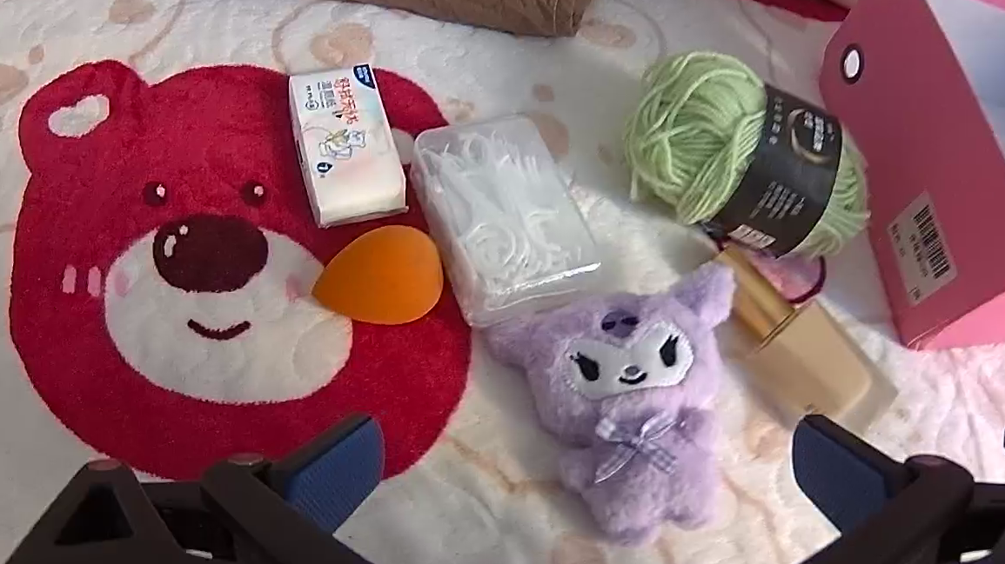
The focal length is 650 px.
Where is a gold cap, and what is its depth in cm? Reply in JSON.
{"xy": [756, 295], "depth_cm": 29.4}
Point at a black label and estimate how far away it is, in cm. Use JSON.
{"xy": [787, 174], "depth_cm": 27.2}
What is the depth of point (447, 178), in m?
0.271
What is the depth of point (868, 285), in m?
0.330
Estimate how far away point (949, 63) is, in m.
0.271
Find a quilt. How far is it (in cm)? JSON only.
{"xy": [490, 516], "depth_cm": 23.4}
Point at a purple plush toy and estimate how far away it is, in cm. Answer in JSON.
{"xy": [635, 408], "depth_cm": 23.3}
